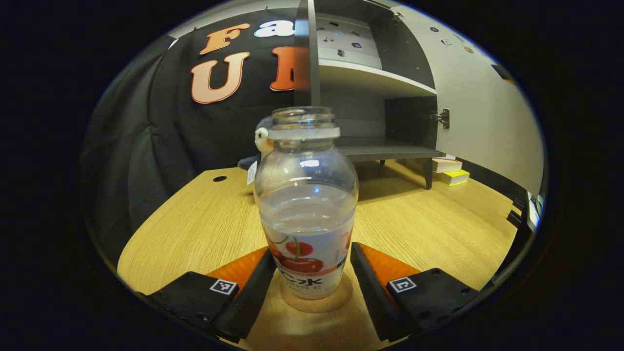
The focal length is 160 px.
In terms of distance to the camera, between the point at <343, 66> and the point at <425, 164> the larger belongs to the point at <425, 164>.
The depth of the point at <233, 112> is 574 mm.
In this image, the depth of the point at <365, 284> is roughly 86 mm.
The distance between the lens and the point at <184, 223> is 251 mm.
